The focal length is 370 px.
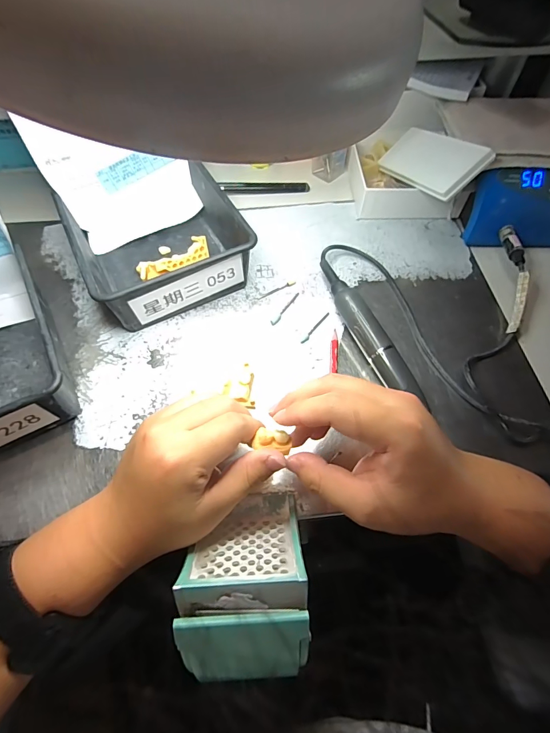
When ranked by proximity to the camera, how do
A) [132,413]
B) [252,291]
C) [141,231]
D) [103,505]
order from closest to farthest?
[103,505] < [132,413] < [252,291] < [141,231]

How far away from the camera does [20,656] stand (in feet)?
0.705

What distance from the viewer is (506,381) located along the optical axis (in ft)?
1.155

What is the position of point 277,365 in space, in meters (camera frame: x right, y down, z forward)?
(0.002, -0.001, 0.358)

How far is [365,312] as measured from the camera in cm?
35.5

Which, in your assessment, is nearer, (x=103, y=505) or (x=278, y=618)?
(x=278, y=618)

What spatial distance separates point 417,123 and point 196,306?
0.361 m

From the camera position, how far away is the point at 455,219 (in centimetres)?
45.9

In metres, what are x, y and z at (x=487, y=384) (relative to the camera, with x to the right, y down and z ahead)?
(0.200, 0.017, 0.347)

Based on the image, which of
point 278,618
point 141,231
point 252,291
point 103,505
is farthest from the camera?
point 141,231

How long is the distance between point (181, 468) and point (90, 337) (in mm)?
223

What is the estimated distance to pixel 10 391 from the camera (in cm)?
33.7

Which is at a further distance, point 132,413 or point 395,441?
point 132,413

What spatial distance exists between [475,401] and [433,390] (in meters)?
0.036

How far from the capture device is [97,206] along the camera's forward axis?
0.412 metres

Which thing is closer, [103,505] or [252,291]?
[103,505]

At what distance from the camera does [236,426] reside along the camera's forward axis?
0.766 ft

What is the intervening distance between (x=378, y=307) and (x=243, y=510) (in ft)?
0.798

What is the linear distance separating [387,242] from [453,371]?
18.0cm

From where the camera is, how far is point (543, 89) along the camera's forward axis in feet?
1.866

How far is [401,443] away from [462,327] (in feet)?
0.737

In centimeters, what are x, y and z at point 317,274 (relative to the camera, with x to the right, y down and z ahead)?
(4.8, -10.2, 41.2)

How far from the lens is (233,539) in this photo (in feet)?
0.845
